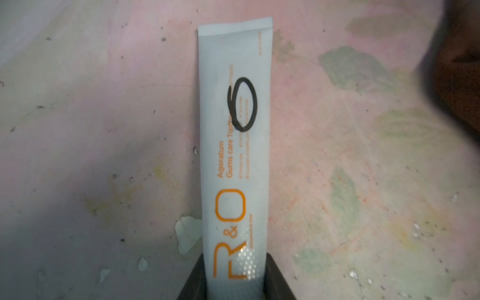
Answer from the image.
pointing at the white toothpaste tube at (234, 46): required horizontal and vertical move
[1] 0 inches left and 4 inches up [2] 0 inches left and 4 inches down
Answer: 1
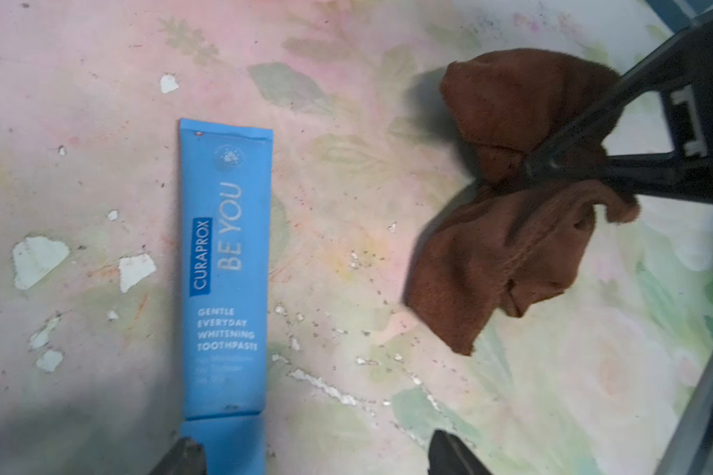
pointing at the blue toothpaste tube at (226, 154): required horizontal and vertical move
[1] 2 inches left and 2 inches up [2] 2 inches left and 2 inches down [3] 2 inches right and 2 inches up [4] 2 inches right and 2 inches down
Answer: 1
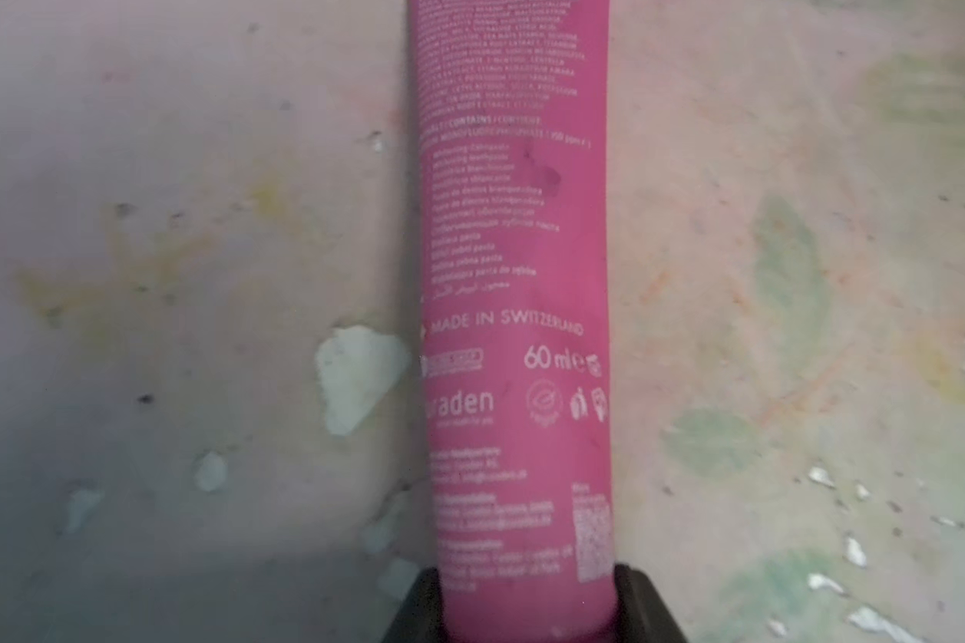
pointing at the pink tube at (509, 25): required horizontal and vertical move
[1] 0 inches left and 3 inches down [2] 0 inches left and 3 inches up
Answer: 2
